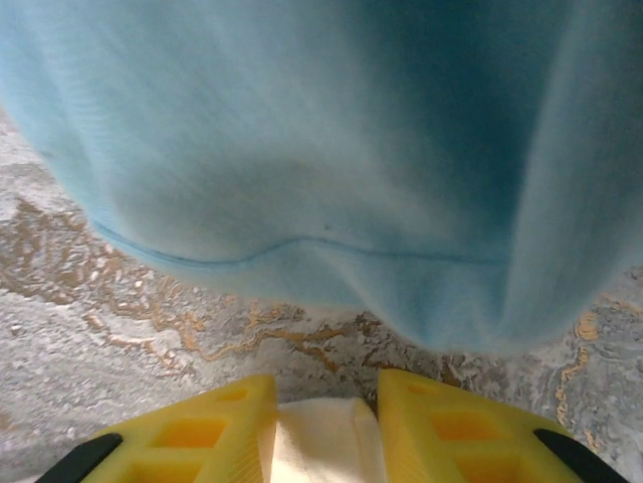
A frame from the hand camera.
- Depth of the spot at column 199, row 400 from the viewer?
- 7.7cm
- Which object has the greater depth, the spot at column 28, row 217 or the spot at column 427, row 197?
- the spot at column 28, row 217
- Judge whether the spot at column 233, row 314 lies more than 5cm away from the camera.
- yes
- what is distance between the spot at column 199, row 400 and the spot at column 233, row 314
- 2.7cm
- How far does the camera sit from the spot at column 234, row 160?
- 8.8cm
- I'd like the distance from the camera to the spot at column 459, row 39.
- 7.5cm
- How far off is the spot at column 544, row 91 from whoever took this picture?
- 7.7cm
